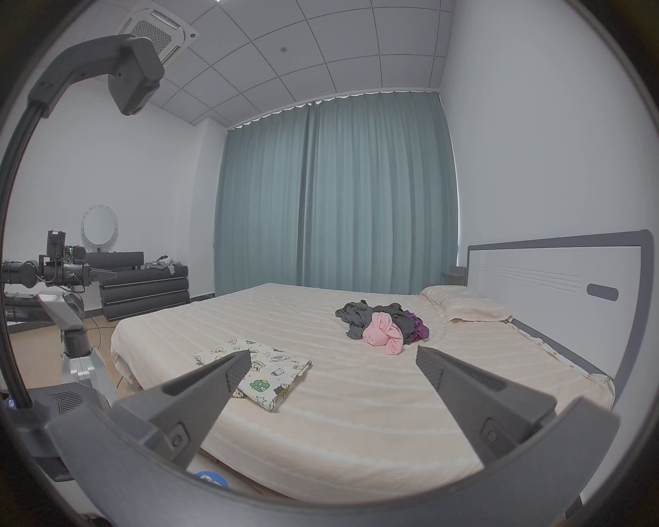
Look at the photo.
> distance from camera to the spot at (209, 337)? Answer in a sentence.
It's about 61 cm away.
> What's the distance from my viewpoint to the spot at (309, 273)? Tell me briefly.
Depth: 207 cm.
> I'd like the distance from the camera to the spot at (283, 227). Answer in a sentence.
It's 215 cm away.
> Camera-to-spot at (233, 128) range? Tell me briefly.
Looks like 235 cm.
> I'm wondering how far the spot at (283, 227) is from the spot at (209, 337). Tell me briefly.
Roughly 171 cm.
